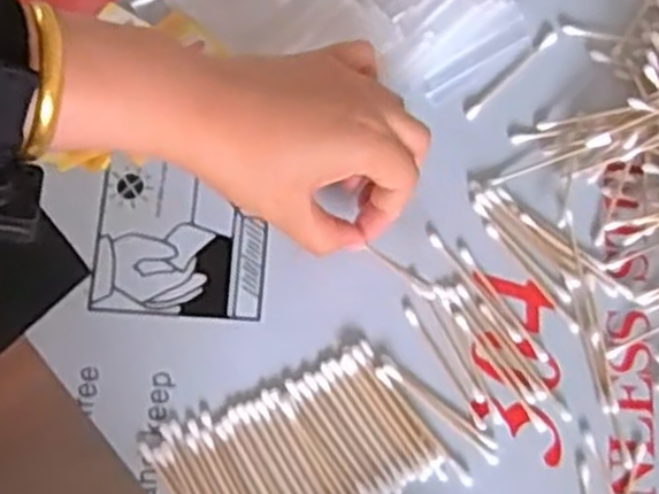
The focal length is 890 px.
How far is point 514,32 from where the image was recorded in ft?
1.654

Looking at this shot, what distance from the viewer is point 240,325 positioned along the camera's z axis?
46.4 cm

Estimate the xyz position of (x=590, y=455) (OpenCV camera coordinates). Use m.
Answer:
(0.130, 0.104, 0.444)

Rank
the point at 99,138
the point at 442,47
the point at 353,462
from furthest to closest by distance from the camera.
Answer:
the point at 442,47 → the point at 353,462 → the point at 99,138

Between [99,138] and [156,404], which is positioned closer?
[99,138]

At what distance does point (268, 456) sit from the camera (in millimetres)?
445

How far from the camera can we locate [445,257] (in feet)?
1.547

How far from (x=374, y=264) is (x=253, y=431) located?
0.342 ft

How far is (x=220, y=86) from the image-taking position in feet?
1.243

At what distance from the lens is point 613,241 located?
1.539ft

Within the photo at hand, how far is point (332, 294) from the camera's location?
1.525 ft

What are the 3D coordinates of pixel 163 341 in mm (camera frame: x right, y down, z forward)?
(-85, 49, 462)

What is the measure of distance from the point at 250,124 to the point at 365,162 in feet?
0.188

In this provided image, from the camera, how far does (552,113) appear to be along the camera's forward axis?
49.6 centimetres

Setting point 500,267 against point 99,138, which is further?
point 500,267

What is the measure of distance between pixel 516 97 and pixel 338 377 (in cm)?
18.7

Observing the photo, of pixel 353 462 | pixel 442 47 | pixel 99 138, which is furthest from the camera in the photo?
pixel 442 47

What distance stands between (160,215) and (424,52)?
16.9 cm

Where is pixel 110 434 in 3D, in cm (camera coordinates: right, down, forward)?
(-10.9, 9.4, 45.1)

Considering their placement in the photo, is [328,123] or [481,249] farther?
[481,249]

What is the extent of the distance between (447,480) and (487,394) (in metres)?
0.047

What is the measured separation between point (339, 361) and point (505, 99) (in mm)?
175

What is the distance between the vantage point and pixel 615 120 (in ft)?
1.561
